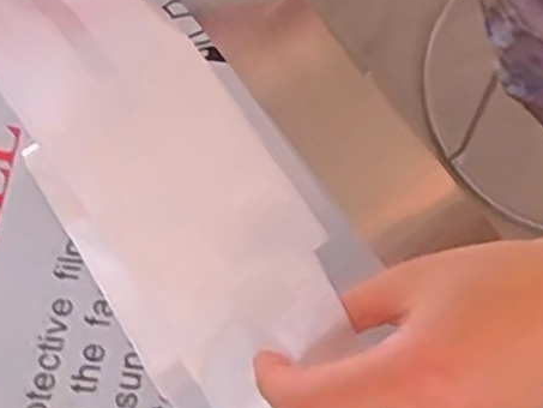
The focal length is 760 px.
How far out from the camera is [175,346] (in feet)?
1.077

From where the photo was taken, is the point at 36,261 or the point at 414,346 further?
the point at 36,261

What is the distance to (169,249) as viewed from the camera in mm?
330

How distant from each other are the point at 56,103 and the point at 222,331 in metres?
0.121

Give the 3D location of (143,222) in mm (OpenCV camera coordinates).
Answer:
(-54, 7, 335)

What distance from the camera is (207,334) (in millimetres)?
317

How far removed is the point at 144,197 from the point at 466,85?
556 millimetres

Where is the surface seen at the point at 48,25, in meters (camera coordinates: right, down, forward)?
(-0.093, -0.075, 0.325)

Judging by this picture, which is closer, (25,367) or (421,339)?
(421,339)

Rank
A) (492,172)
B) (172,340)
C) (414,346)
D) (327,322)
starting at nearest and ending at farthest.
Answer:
(414,346) < (327,322) < (172,340) < (492,172)

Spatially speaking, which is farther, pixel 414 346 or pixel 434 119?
pixel 434 119

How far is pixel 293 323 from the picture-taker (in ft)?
0.997

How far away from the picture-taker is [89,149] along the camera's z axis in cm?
33.9

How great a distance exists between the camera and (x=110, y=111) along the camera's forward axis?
335 mm

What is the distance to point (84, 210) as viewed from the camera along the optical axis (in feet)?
1.135

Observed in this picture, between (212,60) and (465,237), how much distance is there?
19.44 inches

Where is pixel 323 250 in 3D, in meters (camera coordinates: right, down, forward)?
(0.021, 0.018, 0.307)

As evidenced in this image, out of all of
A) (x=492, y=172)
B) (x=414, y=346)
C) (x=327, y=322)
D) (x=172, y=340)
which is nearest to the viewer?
(x=414, y=346)

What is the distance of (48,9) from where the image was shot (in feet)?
1.057

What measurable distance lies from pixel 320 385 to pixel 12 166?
0.189 metres

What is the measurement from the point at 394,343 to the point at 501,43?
34.6cm

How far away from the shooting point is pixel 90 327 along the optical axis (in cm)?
35.1

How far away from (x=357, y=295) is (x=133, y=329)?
104mm
